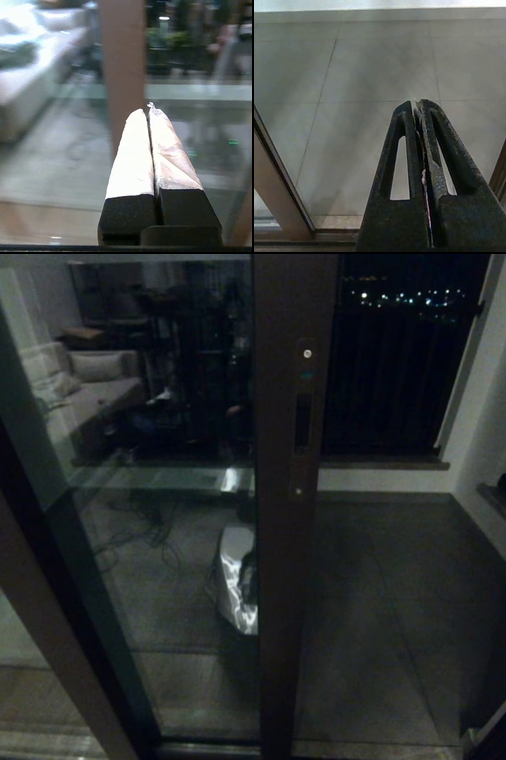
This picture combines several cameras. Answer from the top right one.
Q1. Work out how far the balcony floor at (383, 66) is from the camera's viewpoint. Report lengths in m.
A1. 1.540 m

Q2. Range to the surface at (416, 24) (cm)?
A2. 177.7 cm

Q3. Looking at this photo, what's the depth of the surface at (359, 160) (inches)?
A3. 46.4 in

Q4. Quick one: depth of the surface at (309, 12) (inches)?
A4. 75.9 in

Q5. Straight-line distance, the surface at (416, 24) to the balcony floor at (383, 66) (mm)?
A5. 437 mm

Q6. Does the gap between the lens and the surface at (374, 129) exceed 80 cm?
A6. yes

